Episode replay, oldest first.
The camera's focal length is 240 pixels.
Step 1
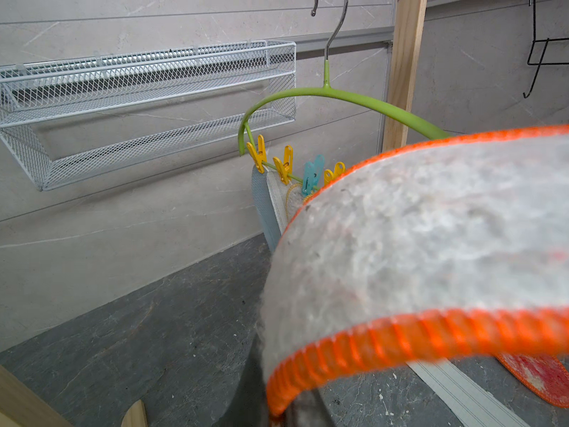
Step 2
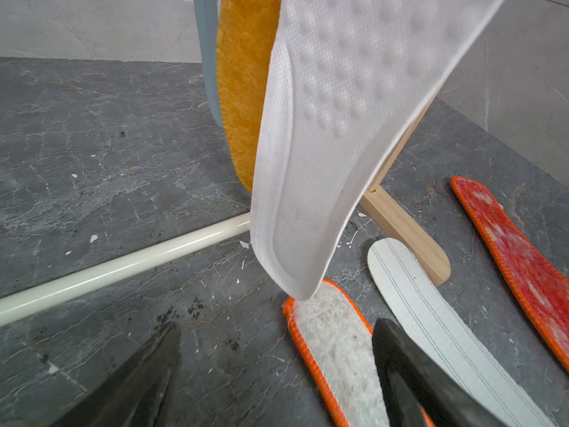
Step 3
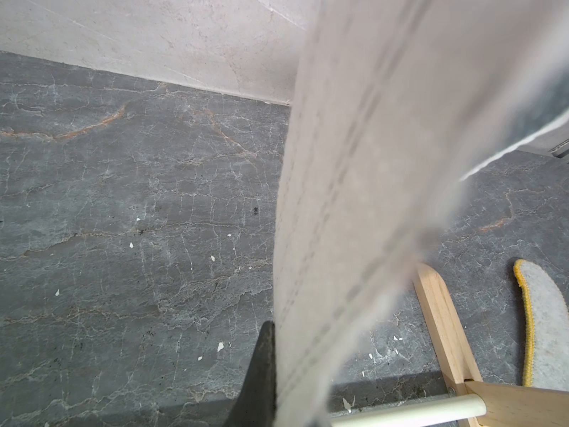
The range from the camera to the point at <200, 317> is 0.200 m.
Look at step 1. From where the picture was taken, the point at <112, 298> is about 0.542 m away.
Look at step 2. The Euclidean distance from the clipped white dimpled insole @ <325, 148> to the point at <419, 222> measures 0.211 m.
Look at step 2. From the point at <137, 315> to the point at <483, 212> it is 0.354 m.
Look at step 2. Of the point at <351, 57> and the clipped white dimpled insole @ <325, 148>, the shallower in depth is the point at <351, 57>.
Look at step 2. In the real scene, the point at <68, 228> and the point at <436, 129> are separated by 0.508 m, point to point.
